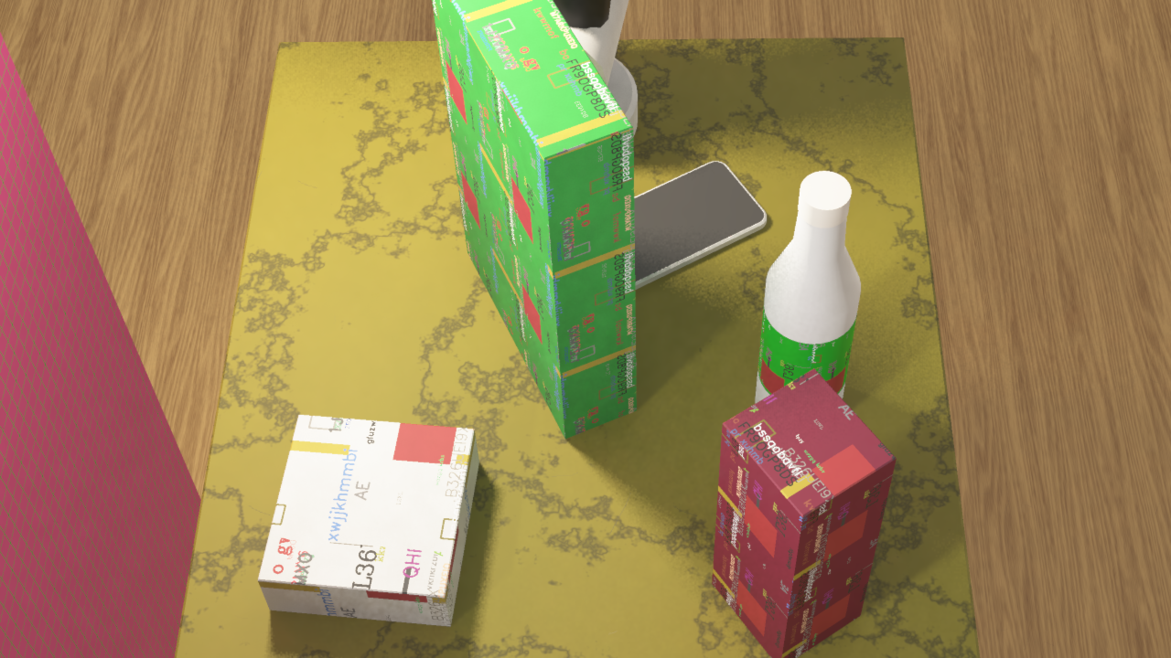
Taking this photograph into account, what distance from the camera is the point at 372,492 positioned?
3.674 feet

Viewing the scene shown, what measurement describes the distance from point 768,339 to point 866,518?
0.172 metres

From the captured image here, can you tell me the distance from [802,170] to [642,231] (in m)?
0.140

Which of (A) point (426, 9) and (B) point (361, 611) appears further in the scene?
(A) point (426, 9)

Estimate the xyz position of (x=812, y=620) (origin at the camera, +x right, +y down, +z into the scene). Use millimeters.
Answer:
(140, 179, 1056)

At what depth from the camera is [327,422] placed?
1.152 m

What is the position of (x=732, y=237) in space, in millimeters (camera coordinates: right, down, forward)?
(109, -69, 1279)

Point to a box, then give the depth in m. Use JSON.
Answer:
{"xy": [371, 520], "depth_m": 1.108}

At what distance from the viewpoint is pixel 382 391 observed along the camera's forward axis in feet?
3.995

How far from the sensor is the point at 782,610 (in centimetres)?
102.7

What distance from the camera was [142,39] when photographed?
273.9 cm

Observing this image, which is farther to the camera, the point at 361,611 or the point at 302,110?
the point at 302,110

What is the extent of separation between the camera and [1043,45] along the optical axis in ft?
8.767

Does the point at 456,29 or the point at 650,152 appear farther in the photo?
the point at 650,152

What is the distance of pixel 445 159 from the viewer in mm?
1342

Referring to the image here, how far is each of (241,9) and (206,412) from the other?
0.774m

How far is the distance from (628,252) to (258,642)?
350mm

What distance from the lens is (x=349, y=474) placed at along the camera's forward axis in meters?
1.128
